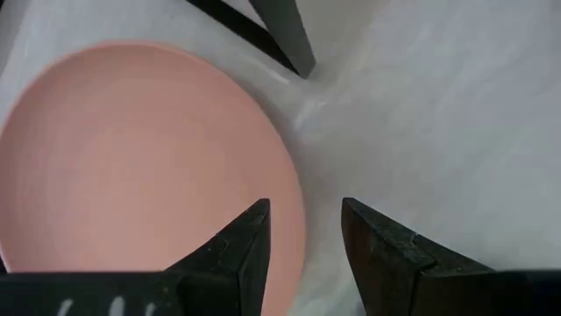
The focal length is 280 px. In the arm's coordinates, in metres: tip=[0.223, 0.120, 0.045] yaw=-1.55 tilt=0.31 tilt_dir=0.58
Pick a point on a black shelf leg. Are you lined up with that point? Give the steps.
Black shelf leg: at (281, 35)
Spot straight below the gripper: (317, 181)
Gap right in the image ≈ -0.013 m
Gap up in the image ≈ 0.071 m
Image right, in the arm's axes = (cos(yaw), sin(yaw)) = (cos(-1.55), sin(-1.55)) = (0.021, -1.000)
Image up, in the arm's axes = (-sin(yaw), cos(yaw)) = (1.000, 0.021)
Move = gap right * image right + gap up * image up = -0.013 * (0.021, -1.000) + 0.071 * (1.000, 0.021) = (0.071, 0.014) m
Target = tip + move = (0.223, 0.120) + (0.071, 0.014) = (0.294, 0.134) m
Length of the move = sqrt(0.071^2 + 0.014^2) = 0.072 m
Lined up (within 0.02 m)? 0.072 >= 0.02, so no
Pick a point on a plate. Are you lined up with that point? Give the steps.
Plate: at (140, 167)
Spot straight below the gripper: (317, 181)
Gap right in the image ≈ -0.124 m
Gap up in the image ≈ 0.007 m
Image right, in the arm's axes = (cos(yaw), sin(yaw)) = (cos(-1.55), sin(-1.55)) = (0.021, -1.000)
Image up, in the arm's axes = (-sin(yaw), cos(yaw)) = (1.000, 0.021)
Move = gap right * image right + gap up * image up = -0.124 * (0.021, -1.000) + 0.007 * (1.000, 0.021) = (0.004, 0.124) m
Target = tip + move = (0.223, 0.120) + (0.004, 0.124) = (0.227, 0.244) m
Length of the move = sqrt(0.004^2 + 0.124^2) = 0.124 m
Lined up (within 0.02 m)? 0.124 >= 0.02, so no
